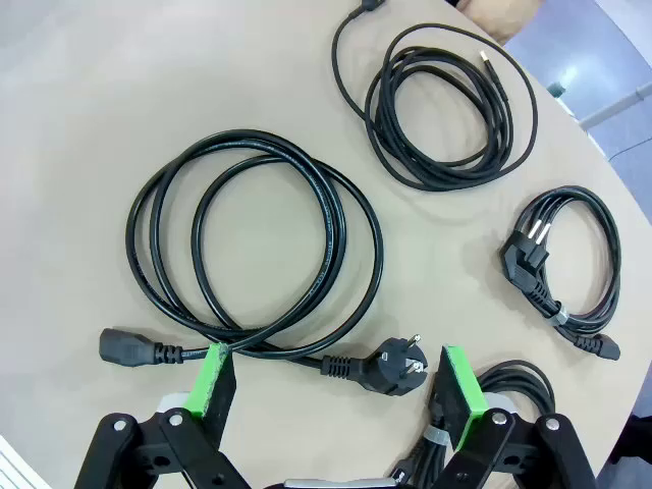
Q1. Which is closest to the camera between the thinner coil at pixel (447, 112) and pixel (217, 218)?
A. the thinner coil at pixel (447, 112)
B. pixel (217, 218)
A1. B.

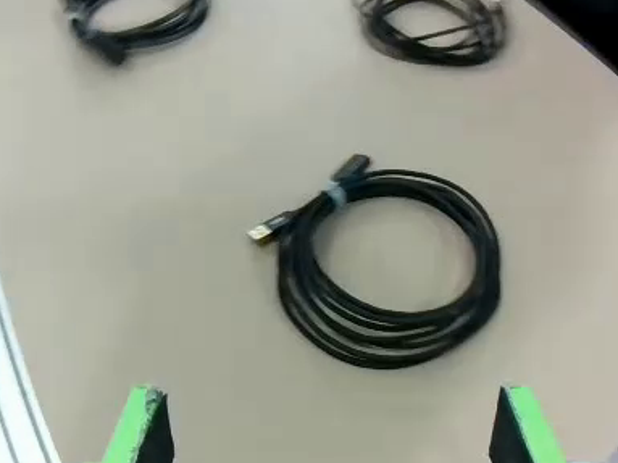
Q2. Which is closest to the camera between pixel (617, 242) and pixel (152, 104)?
A. pixel (152, 104)
B. pixel (617, 242)
A2. B.

